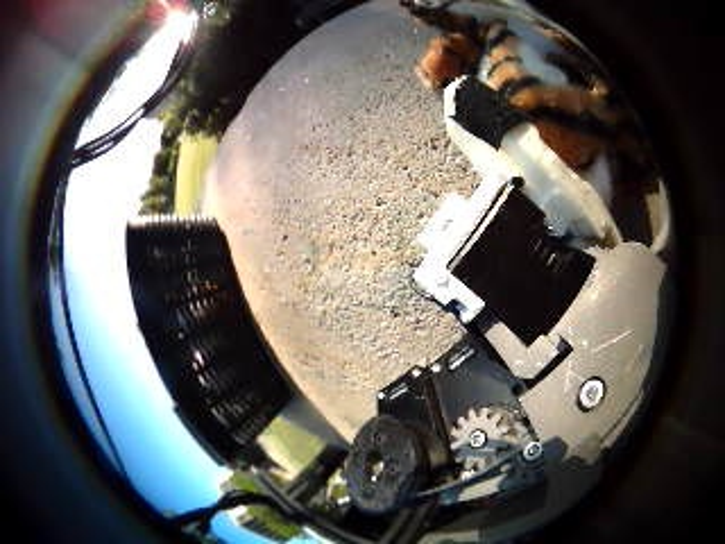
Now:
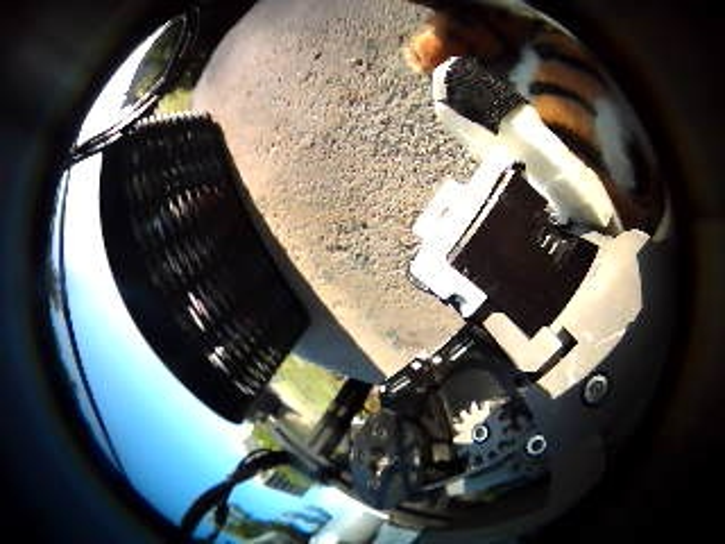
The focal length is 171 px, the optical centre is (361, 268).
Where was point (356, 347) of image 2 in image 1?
[328, 420]
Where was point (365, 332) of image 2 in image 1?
[332, 412]
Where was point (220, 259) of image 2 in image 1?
[229, 348]
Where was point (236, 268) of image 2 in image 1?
[240, 355]
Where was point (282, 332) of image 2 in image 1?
[270, 402]
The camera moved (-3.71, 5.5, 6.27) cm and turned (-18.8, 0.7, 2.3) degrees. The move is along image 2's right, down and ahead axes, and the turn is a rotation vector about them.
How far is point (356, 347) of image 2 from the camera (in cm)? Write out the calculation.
Same point in image 1: (328, 420)
Lens distortion: too large to triangulate
Depth ≈ 19.0 cm
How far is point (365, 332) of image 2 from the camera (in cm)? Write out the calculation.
Same point in image 1: (332, 412)
Lens distortion: too large to triangulate
Depth ≈ 16.1 cm
